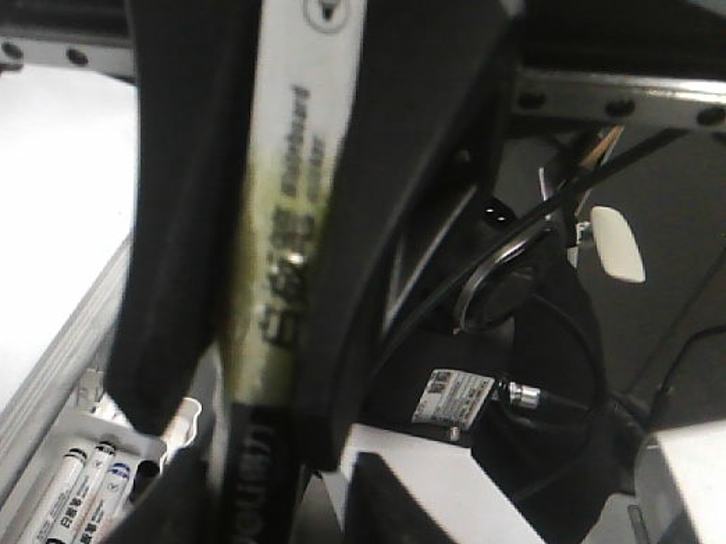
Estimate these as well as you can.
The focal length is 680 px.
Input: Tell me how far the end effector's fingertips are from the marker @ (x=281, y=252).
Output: ~4.7 centimetres.
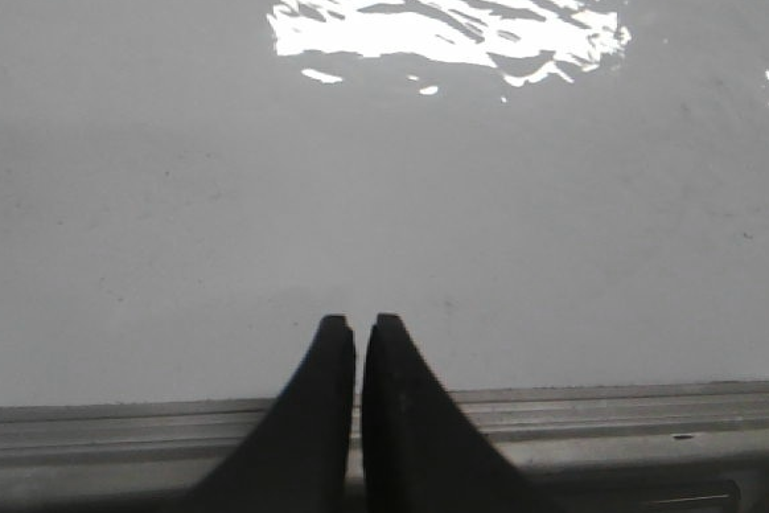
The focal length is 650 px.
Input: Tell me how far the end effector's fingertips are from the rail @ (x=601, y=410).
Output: ~8.0 centimetres.
